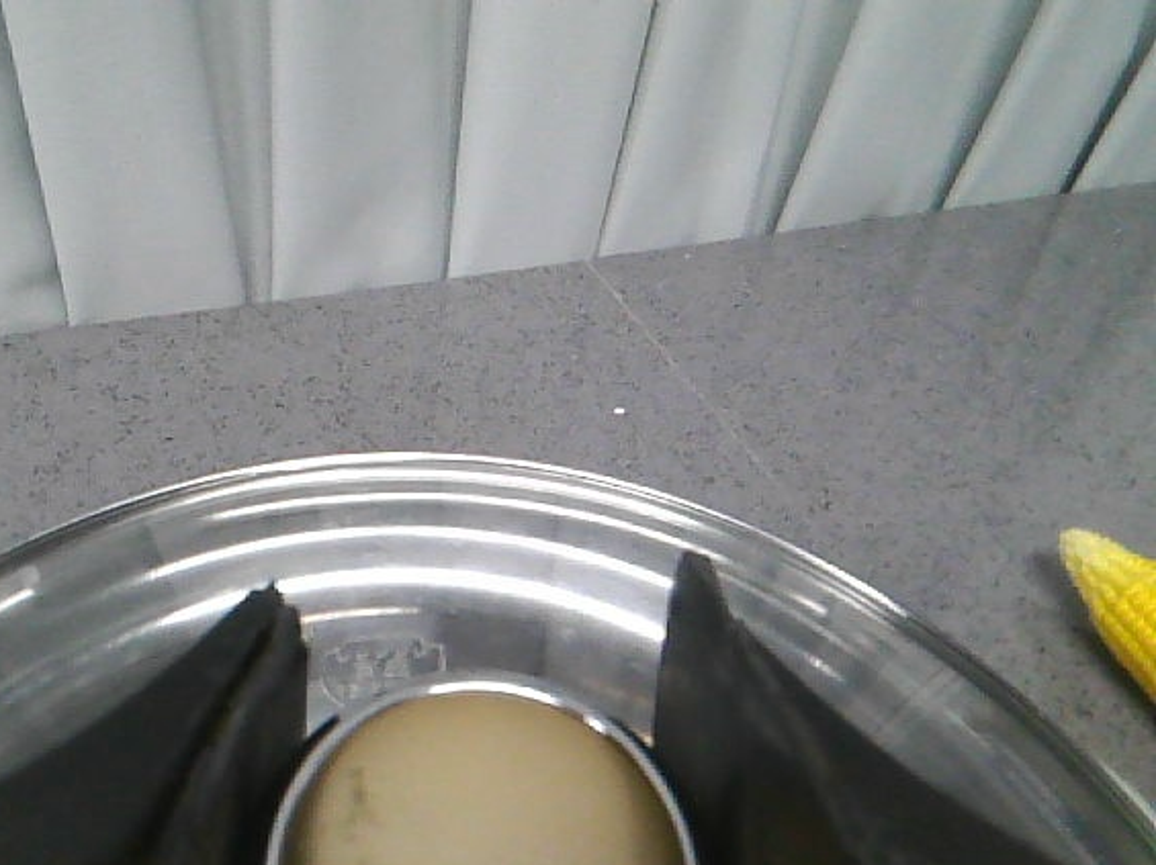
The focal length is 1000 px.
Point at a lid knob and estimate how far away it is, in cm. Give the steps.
Pixel: (483, 847)
Edges: (273, 828), (686, 828)
Apparent span = 686 − 273 = 413 px
Real span ≈ 4.0 cm
Distance = focal length × real span / apparent span = 1000 × 4.0 / 413 = 9.7 cm
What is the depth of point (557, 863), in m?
0.09
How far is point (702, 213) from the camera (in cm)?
59.5
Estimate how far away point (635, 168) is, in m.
0.55
